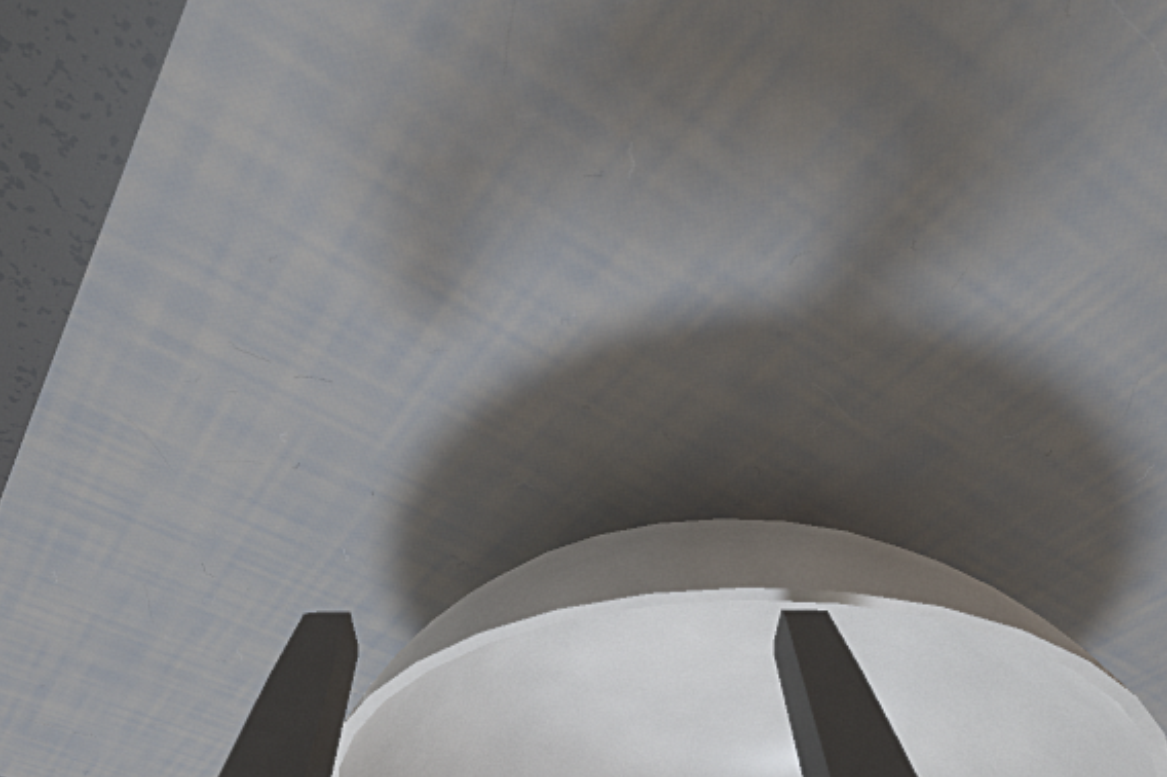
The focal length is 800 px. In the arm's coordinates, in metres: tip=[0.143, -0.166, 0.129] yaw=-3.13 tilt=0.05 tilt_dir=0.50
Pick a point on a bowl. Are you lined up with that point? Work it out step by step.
Bowl: pixel (720, 685)
Where the gripper would land: (575, 404)
Error right in the picture ≈ 0.038 m
Error up in the picture ≈ -0.094 m
Picture right, in the arm's axes = (cos(yaw), sin(yaw)) = (cos(-3.13), sin(-3.13)) = (-1.000, -0.012)
Picture up, in the arm's axes = (-sin(yaw), cos(yaw)) = (0.012, -1.000)
Move = error right × picture right + error up × picture up = 0.038 × (-1.000, -0.012) + (-0.094) × (0.012, -1.000) = (-0.039, 0.094) m
Target = tip + move = (0.143, -0.166) + (-0.039, 0.094) = (0.104, -0.072) m
Distance to move = √((-0.039)² + 0.094²) = 0.102 m
Lined up (within 0.02 m)? 0.102 ≥ 0.02, so no
